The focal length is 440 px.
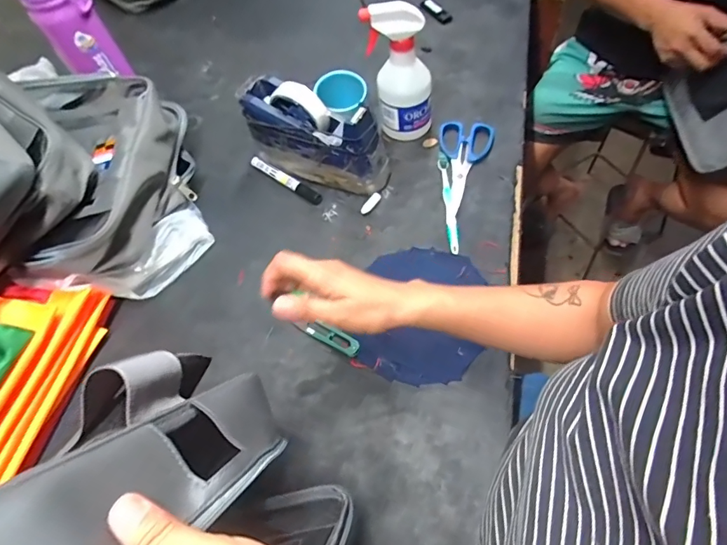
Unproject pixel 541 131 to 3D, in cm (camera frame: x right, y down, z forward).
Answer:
(40.6, -32.1, 96.4)

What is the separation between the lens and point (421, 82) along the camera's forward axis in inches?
24.26

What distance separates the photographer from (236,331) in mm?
553

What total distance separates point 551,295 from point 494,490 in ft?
0.582

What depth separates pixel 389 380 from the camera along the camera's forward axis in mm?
494

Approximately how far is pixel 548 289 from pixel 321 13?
0.718 meters

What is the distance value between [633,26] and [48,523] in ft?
3.586

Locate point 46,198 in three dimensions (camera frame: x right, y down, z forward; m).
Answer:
(-0.335, -0.079, 0.502)

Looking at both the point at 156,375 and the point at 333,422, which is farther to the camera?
the point at 333,422

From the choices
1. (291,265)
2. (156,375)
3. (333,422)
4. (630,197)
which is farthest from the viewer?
(630,197)

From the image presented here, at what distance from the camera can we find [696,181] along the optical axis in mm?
798

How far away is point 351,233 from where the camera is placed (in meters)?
0.609

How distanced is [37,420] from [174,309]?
170mm

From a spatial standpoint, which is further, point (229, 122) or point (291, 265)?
point (229, 122)

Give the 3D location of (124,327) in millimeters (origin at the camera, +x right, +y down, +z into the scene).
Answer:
(-288, 67, 564)

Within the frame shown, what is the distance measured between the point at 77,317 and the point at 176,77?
51.5cm

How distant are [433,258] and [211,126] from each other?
0.448m

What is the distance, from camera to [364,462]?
0.449 meters

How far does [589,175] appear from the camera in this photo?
162.2cm

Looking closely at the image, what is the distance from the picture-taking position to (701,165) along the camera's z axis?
2.334 ft

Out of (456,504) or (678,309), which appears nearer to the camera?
(678,309)

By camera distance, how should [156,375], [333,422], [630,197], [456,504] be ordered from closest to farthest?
[156,375], [456,504], [333,422], [630,197]

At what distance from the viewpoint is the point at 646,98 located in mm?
877
